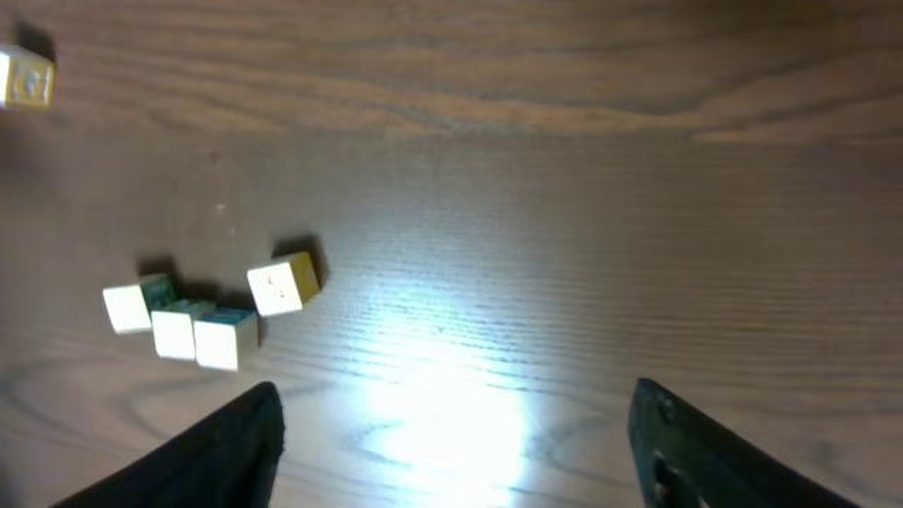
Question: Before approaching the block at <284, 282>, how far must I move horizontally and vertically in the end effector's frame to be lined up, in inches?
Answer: The gripper should go 4.0 inches to the left and 2.6 inches down.

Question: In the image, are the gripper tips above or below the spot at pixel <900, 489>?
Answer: In the image, the gripper tips are above the spot at pixel <900, 489>.

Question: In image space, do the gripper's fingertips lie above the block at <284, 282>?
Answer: No.

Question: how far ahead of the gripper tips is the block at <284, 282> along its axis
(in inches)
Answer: About 7.1 inches, forward only.

